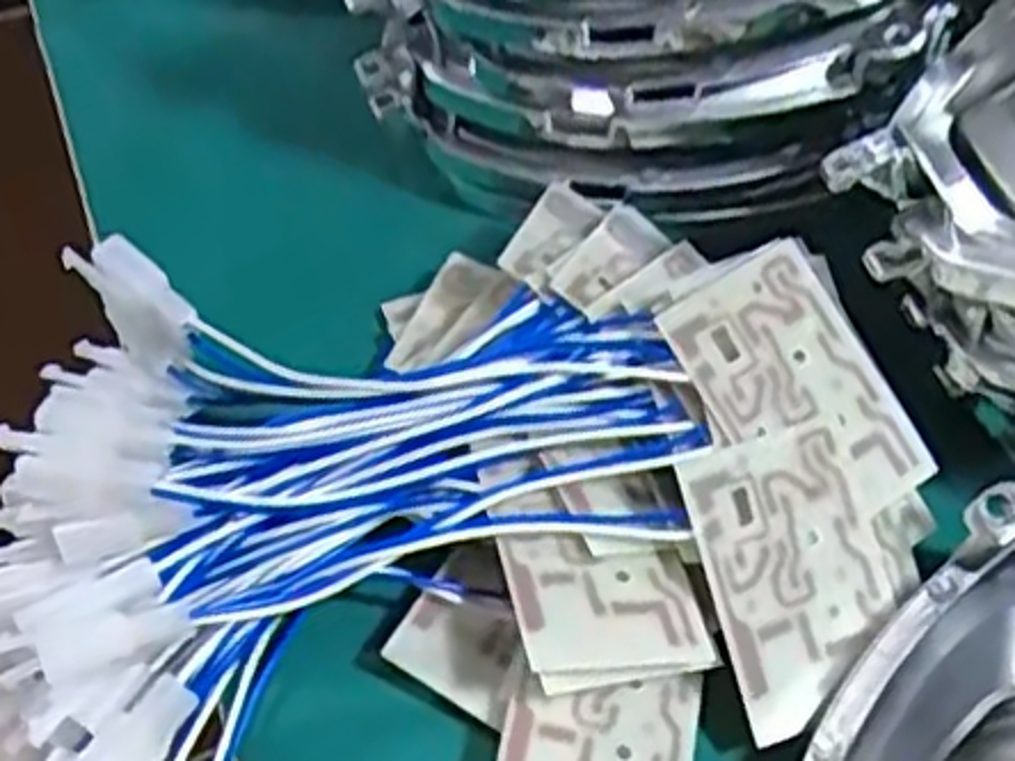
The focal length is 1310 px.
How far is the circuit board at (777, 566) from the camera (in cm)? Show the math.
Opposite edges: (717, 448), (800, 734)
Actual size ≈ 6.2 cm
Size in pixels = √((800 - 717)² + (734 - 448)²) = 298 px
Depth = focal length × actual size / size in pixels = 1310 × 6.2 / 298 = 27.3 cm
